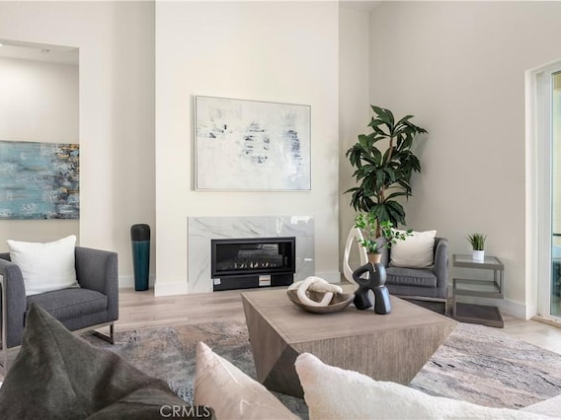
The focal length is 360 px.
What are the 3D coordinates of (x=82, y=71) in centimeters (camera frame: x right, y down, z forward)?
(-245, -172, 439)

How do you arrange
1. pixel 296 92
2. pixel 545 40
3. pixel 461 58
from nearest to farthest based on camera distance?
pixel 545 40, pixel 461 58, pixel 296 92

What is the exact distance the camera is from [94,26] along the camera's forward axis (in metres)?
4.45

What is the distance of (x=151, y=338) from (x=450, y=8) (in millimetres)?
4790

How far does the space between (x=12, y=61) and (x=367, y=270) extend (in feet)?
20.5

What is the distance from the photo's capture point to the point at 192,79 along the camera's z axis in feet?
14.5

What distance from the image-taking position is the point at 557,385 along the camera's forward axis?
2.15 meters

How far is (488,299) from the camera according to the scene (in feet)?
12.4

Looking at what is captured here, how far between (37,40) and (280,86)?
9.75 ft

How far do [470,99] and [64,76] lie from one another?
5.88 meters

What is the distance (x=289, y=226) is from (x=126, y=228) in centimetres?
213

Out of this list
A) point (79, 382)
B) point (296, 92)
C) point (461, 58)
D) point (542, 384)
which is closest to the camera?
point (79, 382)

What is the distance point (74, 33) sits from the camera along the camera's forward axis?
172 inches

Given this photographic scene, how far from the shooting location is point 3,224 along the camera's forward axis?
5.37m

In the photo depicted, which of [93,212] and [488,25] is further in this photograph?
[93,212]

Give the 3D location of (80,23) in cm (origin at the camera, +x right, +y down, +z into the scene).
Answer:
(-247, -231, 439)

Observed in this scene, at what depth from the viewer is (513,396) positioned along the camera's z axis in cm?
202

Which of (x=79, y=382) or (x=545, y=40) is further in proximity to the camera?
(x=545, y=40)

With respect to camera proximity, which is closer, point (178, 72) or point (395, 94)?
point (178, 72)

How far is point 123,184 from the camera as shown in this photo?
4.61 meters

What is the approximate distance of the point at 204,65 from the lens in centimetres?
447

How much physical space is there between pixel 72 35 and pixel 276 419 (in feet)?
17.1

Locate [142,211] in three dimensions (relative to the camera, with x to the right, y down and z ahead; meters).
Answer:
(-1.82, 0.02, 4.69)
